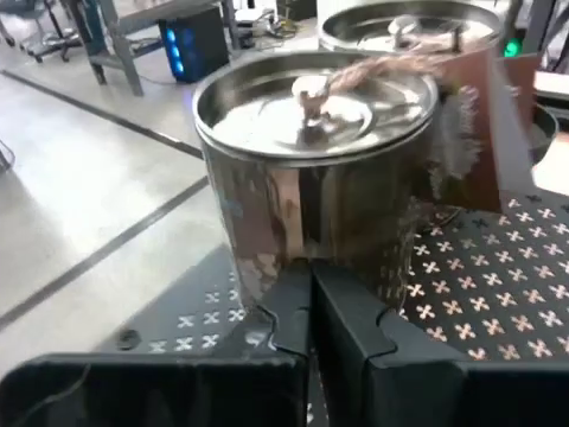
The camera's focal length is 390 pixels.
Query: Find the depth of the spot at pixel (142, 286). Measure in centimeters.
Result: 129.1 centimeters
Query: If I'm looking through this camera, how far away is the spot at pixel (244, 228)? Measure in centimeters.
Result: 12.5 centimeters
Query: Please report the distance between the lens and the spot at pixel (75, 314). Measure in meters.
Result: 1.216 meters
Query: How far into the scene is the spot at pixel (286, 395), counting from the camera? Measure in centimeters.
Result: 3.5 centimeters
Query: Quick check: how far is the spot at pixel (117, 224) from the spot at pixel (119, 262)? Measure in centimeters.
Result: 24.4 centimeters
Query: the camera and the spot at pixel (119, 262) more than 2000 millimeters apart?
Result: nope
